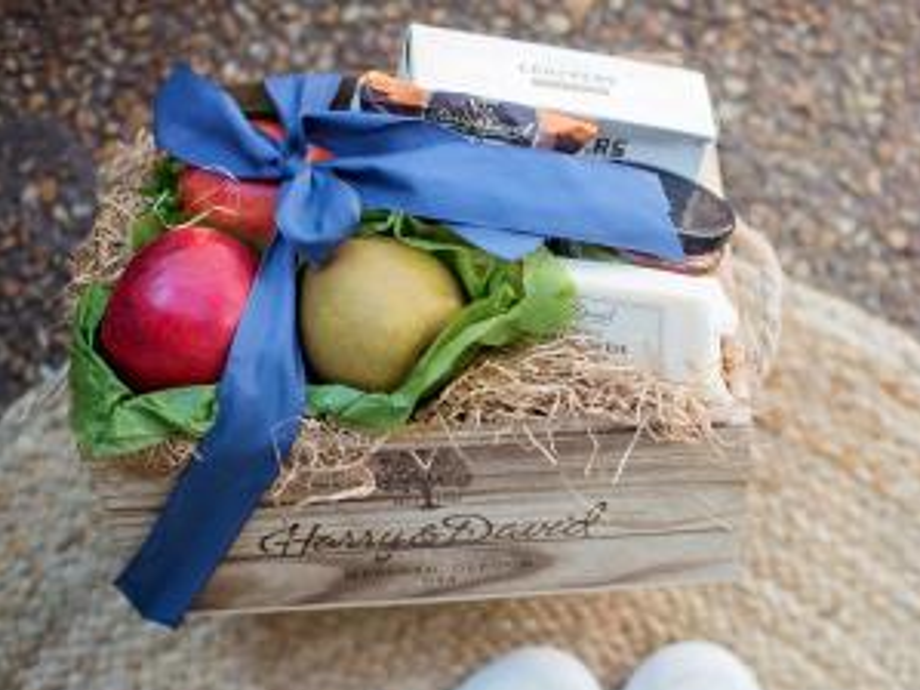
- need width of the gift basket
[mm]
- 323 mm.
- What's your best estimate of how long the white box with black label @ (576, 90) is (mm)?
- 154 mm.
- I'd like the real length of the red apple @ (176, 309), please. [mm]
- 77 mm.
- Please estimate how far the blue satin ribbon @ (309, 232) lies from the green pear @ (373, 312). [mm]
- 44 mm.
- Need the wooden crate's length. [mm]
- 296 mm.
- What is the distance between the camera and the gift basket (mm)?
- 878 mm.
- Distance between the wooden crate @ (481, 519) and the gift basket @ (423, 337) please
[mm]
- 111 mm.
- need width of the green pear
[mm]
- 71 mm.
